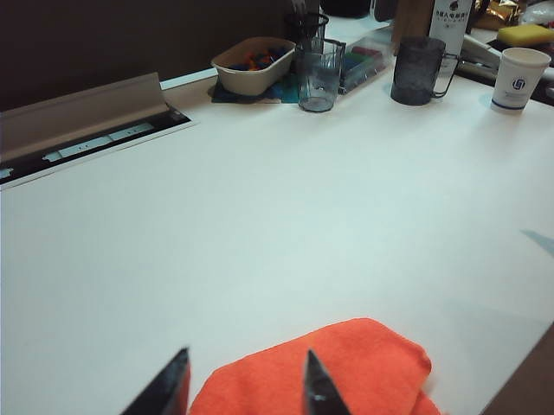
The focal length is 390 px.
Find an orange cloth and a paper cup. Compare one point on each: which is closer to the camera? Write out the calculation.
Orange cloth: at (346, 367), depth ≈ 30.9 cm
Paper cup: at (518, 77), depth ≈ 63.1 cm
Depths: 30.9 < 63.1
Closer to the camera: orange cloth
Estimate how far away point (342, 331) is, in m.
0.330
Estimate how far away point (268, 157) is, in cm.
57.1
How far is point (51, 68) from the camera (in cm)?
59.8
